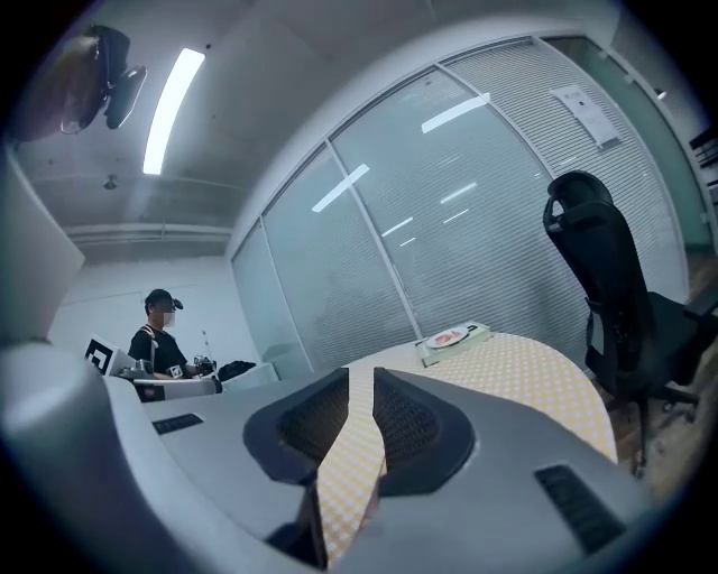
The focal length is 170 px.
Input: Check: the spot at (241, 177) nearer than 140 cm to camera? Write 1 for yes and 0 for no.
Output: 0
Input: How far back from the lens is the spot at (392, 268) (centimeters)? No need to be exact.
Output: 103 cm
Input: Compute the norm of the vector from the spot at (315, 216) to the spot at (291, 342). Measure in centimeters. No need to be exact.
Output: 123 cm
